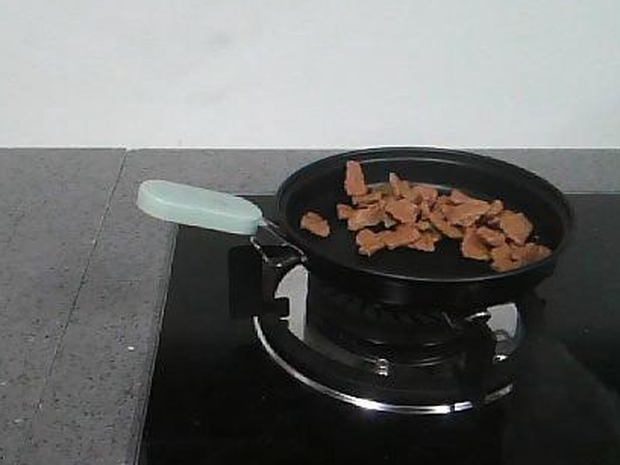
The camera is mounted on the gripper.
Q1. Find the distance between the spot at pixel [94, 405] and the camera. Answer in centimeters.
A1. 40.4 centimeters

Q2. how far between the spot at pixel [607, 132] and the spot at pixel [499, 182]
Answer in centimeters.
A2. 30.6 centimeters

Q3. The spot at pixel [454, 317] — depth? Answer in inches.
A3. 15.1 inches

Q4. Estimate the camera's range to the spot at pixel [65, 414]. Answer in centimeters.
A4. 39.7 centimeters

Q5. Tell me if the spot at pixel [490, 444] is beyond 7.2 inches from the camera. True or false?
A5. True

